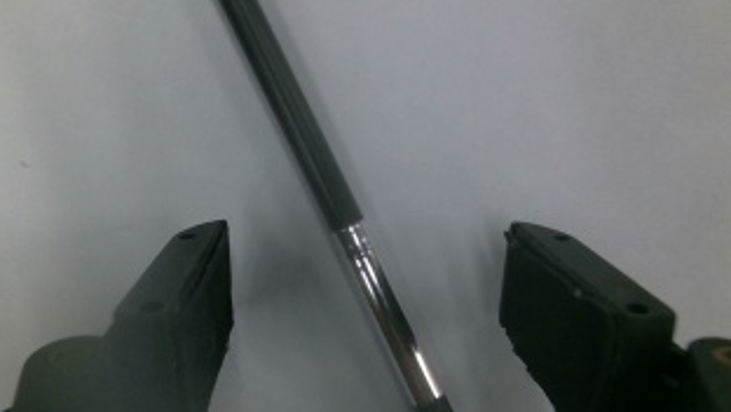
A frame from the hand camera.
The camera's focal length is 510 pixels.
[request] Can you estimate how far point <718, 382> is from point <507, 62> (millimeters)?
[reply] 71 millimeters
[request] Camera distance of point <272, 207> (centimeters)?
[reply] 10.9 centimeters
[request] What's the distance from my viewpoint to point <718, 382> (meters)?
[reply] 0.060 meters
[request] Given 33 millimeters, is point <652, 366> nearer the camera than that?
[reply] no
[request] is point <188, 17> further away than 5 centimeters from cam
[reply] yes
